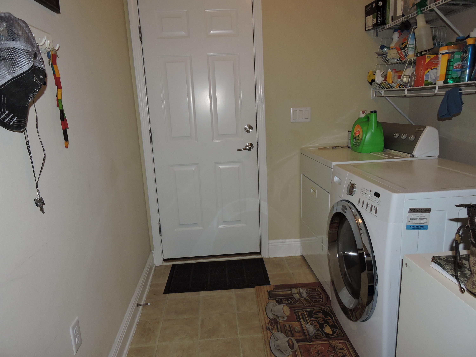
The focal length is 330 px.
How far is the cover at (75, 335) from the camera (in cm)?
120.9
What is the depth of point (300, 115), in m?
2.604
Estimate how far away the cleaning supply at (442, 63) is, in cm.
190.6
